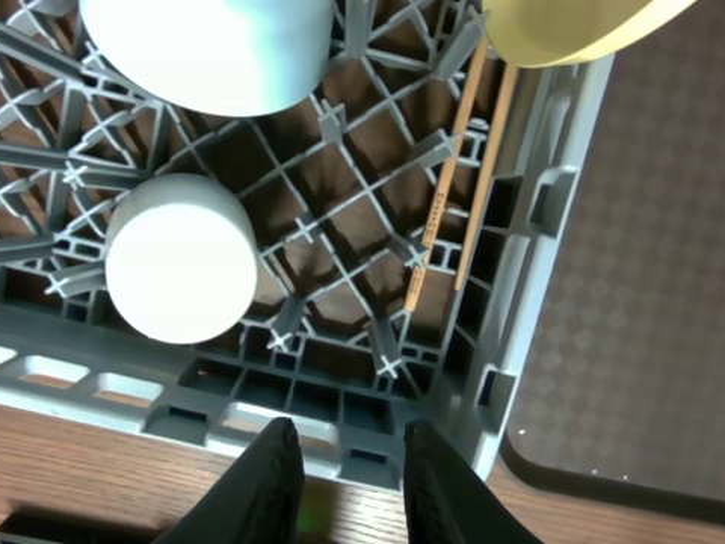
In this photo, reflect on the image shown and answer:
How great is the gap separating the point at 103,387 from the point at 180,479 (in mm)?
116

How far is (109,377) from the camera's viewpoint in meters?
0.257

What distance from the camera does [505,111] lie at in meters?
0.288

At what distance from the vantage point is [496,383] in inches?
9.57

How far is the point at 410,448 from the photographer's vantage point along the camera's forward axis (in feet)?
0.290

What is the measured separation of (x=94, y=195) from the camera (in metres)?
0.295

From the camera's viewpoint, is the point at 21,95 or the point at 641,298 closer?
the point at 21,95

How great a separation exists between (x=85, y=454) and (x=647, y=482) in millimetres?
390

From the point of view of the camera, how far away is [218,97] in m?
0.210

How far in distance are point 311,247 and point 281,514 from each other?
0.234 meters

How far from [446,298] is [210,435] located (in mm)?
165

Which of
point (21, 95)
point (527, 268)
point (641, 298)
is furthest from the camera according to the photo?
point (641, 298)

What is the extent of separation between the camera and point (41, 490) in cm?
33.4

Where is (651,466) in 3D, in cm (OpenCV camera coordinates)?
(19.9, 13.4, 34.3)

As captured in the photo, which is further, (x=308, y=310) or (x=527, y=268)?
(x=308, y=310)

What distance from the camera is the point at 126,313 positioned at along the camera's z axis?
0.187m

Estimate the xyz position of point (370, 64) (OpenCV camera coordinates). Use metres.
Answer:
(0.005, -0.122, 0.288)
